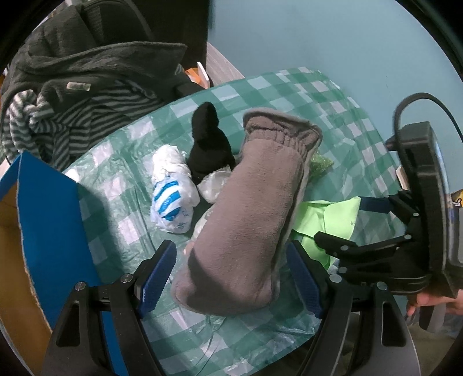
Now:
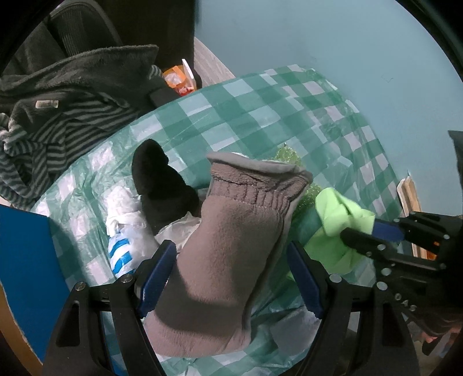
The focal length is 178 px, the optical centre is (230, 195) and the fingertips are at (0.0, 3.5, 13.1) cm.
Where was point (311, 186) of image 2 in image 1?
[322, 158]
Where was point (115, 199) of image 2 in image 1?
[164, 153]
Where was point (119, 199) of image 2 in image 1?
[168, 153]
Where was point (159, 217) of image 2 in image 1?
[204, 167]
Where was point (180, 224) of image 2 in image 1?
[221, 174]
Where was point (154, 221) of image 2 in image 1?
[196, 174]
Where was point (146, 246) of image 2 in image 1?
[192, 190]
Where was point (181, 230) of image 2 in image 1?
[221, 180]
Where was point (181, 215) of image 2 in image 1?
[222, 166]
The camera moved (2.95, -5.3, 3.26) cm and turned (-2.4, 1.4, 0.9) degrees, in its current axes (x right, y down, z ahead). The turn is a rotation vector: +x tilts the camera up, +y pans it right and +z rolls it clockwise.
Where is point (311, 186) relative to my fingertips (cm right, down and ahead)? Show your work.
In image 1: (322, 158)
Lens distortion: too large to triangulate
Depth by eye ≈ 19.2 cm
Right of the camera ≈ 9.4 cm
Down from the camera ≈ -0.9 cm
From the fingertips = (right, down, depth) − fingertips = (9.4, -0.9, 19.2) − (0.0, 3.5, 13.1) = (9.4, -4.4, 6.1) cm
Would the fingertips close on that exact spot? no
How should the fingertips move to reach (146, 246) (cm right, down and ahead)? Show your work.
In image 1: (192, 190)
Lens distortion: too large to triangulate
Depth by eye ≈ 13.0 cm
Right of the camera ≈ -6.9 cm
Down from the camera ≈ 4.2 cm
From the fingertips = (right, down, depth) − fingertips = (-6.9, 4.2, 13.0) − (0.0, 3.5, 13.1) = (-6.9, 0.7, -0.1) cm
Would the fingertips close on that exact spot? no
